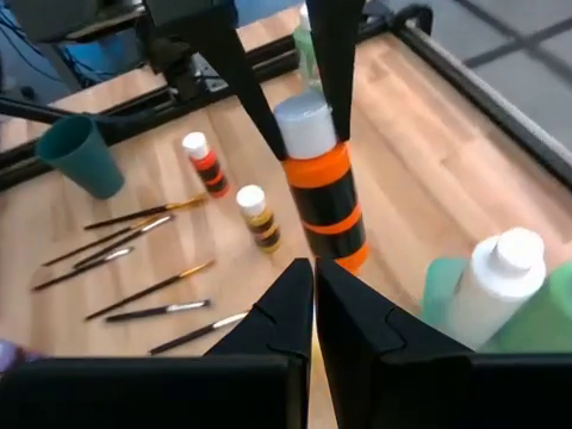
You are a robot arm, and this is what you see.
Camera distance of the surface at (266, 287)?
Answer: 17.9 inches.
Which would the camera see as farther away: the surface at (429, 25) or the surface at (303, 344)?
Answer: The surface at (429, 25).
Estimate depth: the surface at (175, 151).
Answer: 23.9 inches.
Could you estimate how far the surface at (439, 241) is from the camera?
Answer: 17.7 inches.
Estimate depth: the surface at (526, 161).
Answer: 19.2 inches.
Checking: how far is the surface at (117, 173) from my camera right now?
Answer: 22.5 inches.
What distance separates the surface at (439, 241) from the surface at (117, 173)?
Answer: 17.8 inches.
